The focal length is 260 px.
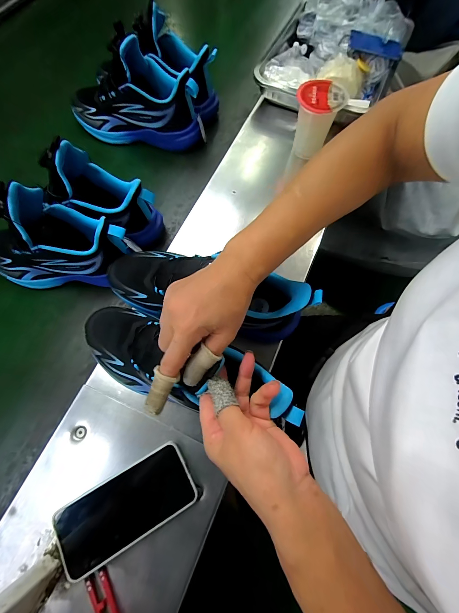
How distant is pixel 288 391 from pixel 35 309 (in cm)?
43.7

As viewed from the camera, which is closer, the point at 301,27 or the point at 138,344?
the point at 138,344

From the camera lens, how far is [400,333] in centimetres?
20.0

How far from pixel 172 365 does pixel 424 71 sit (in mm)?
1323

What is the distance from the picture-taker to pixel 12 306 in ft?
1.48

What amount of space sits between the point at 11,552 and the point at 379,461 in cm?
42.7

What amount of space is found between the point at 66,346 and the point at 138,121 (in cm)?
45.1

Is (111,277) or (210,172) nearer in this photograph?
(111,277)

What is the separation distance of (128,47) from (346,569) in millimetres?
724

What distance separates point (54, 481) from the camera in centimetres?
32.4

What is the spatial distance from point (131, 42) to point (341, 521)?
703mm

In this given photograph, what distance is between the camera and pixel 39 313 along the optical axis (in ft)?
1.43

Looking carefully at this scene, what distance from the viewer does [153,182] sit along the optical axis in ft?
1.74

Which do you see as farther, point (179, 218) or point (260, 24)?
point (260, 24)

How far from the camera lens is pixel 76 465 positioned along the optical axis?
33.3 centimetres

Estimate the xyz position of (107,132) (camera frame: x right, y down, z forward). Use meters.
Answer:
(-0.259, -0.367, 0.549)

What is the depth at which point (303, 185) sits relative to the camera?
0.24 metres

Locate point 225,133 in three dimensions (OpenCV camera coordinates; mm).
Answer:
(-9, -385, 580)

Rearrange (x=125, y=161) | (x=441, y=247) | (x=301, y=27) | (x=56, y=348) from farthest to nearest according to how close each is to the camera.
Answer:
(x=441, y=247)
(x=301, y=27)
(x=125, y=161)
(x=56, y=348)

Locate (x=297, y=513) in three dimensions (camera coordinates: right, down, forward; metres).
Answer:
(0.047, 0.142, 0.179)

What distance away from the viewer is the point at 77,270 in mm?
397

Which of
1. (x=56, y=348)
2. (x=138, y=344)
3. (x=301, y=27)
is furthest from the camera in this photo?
(x=301, y=27)

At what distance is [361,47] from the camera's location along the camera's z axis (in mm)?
541
